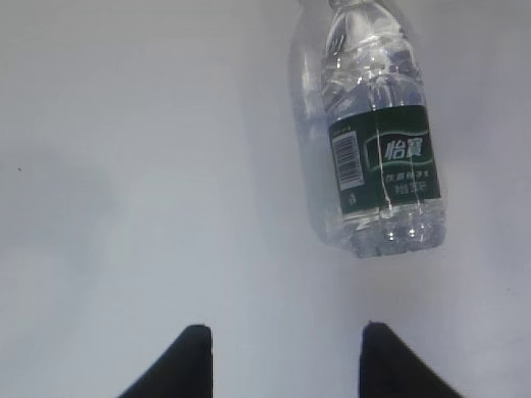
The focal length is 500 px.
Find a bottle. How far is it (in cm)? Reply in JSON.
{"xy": [391, 206], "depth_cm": 27.9}
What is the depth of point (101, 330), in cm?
32.7
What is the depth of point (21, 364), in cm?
32.5
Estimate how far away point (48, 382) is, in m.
0.325
